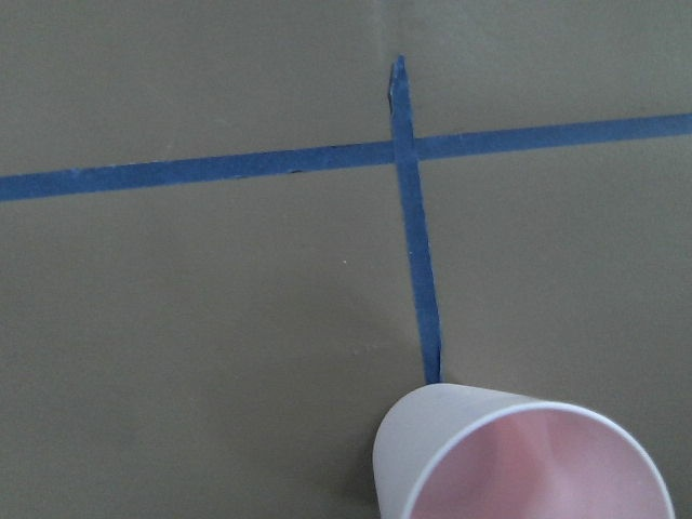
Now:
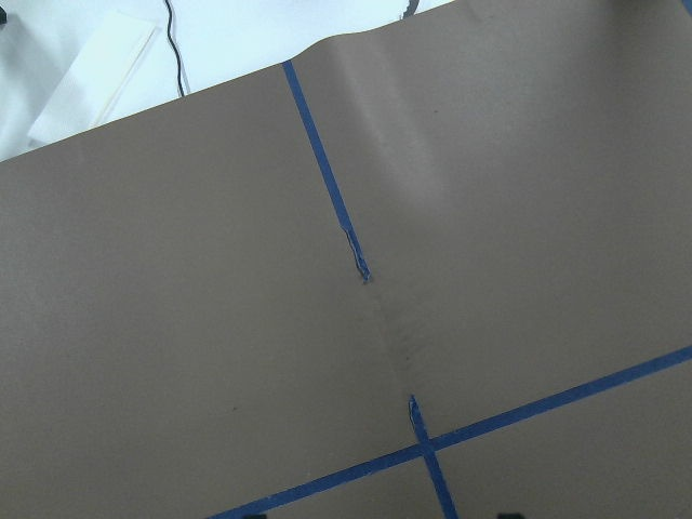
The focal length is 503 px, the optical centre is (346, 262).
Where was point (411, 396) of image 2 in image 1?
[399, 57]
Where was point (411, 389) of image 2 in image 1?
[402, 46]
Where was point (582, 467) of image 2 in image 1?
[648, 239]
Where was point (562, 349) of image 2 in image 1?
[667, 50]
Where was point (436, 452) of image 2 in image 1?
[420, 162]
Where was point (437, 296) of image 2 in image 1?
out of view
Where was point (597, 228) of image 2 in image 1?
out of view
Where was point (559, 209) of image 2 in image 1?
out of view
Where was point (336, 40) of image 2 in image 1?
out of view
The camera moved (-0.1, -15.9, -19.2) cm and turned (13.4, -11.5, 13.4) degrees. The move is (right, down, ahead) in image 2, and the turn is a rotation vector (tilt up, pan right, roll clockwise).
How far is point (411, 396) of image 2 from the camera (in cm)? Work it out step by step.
Match in image 1: (399, 57)
Lens distortion: small
With the camera's turn undone = (399, 57) rotated by (-13.4, 11.5, -13.4) degrees = (462, 162)
Parallax in y = 162 - 396 = -234 px
Pixels from centre = 162 - 262 = -100 px
Depth = (focal length * move down - pixels from centre * move ahead) / parallax = (503 * (-15.9) - (-100) * (-19.2)) / (-234) = (-7997.7 - 1920) / (-234) = -9917.7 / (-234) = 42.4 cm
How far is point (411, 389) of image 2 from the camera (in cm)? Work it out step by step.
Match in image 1: (402, 46)
Lens distortion: small
With the camera's turn undone = (402, 46) rotated by (-13.4, 11.5, -13.4) degrees = (462, 151)
Parallax in y = 151 - 389 = -238 px
Pixels from centre = 151 - 262 = -111 px
Depth = (focal length * move down - pixels from centre * move ahead) / parallax = (503 * (-15.9) - (-111) * (-19.2)) / (-238) = (-7997.7 - 2131.2) / (-238) = -10128.9 / (-238) = 42.6 cm
